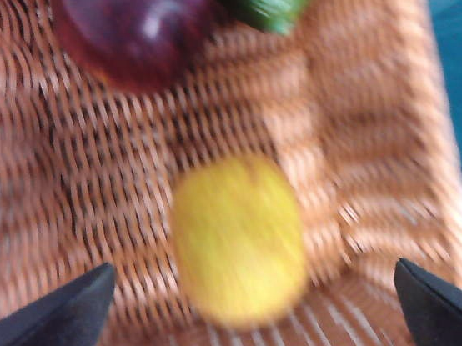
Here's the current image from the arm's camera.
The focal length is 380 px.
Question: gripper aperture needed for the golden oval fruit, in inches?
Answer: About 2 inches, judging by the image.

Question: Can you tell how far the golden oval fruit is from the camera, in inches?
Answer: Estimated at 6 inches.

